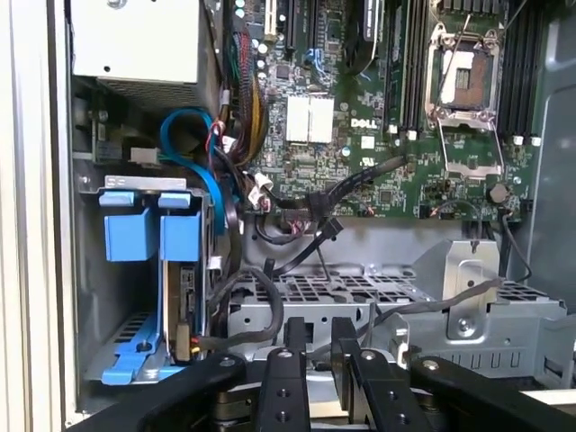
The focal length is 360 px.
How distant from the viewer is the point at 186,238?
0.671 feet

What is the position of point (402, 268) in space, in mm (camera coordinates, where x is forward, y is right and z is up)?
(386, 124, -53)

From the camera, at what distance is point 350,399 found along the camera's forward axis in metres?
0.110

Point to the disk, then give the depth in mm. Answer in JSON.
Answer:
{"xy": [184, 288], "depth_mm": 213}

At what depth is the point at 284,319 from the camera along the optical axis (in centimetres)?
27.5

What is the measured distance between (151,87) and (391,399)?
191 millimetres

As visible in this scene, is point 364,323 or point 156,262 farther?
point 156,262

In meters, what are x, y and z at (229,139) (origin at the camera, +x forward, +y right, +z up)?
(0.294, -0.049, 0.067)

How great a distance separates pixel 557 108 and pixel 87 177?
1.389ft

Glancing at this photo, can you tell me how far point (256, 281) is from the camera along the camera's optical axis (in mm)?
318

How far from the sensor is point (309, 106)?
330 millimetres

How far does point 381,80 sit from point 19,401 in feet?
1.190

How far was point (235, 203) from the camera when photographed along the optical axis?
25.0cm

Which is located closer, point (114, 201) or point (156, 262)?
point (114, 201)

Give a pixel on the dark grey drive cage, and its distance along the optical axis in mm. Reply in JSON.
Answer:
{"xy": [94, 296], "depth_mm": 227}

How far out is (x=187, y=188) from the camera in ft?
0.681

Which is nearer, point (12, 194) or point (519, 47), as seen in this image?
point (12, 194)

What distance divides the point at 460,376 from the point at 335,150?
26.9 cm

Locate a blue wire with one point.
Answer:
[204,176]

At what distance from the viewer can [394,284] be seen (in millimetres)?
343
